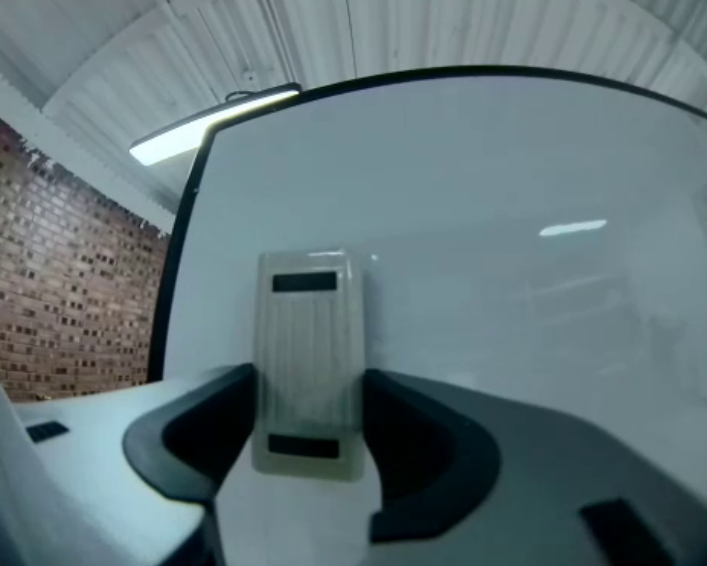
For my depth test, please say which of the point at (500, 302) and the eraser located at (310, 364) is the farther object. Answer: point at (500, 302)
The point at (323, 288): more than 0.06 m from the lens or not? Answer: Yes
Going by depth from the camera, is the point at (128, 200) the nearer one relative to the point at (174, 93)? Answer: No
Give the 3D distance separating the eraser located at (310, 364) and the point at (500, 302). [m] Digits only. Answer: 0.116
